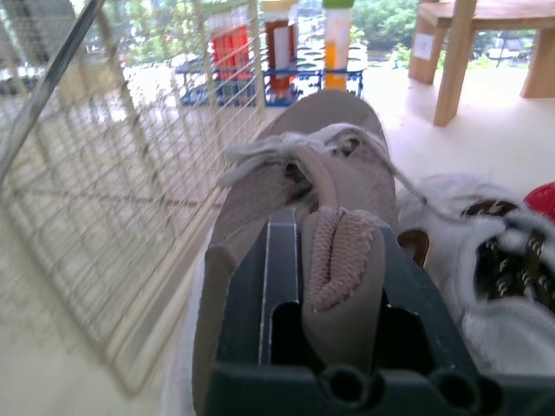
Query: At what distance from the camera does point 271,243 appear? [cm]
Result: 7.1 centimeters
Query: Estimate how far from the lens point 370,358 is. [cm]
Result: 6.1 centimeters
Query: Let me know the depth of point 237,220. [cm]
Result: 12.4 centimeters
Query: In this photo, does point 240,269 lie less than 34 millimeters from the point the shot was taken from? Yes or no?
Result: No
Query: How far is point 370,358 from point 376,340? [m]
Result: 0.003 meters
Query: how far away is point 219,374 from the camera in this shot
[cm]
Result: 5.0 centimeters
